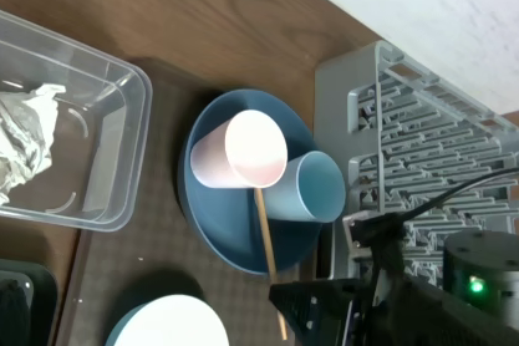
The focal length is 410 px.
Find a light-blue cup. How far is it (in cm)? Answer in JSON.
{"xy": [306, 197], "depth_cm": 45.2}
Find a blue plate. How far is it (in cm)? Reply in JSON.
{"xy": [220, 212], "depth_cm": 45.8}
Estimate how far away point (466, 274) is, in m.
0.242
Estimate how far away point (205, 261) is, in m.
0.436
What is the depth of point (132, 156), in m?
0.313
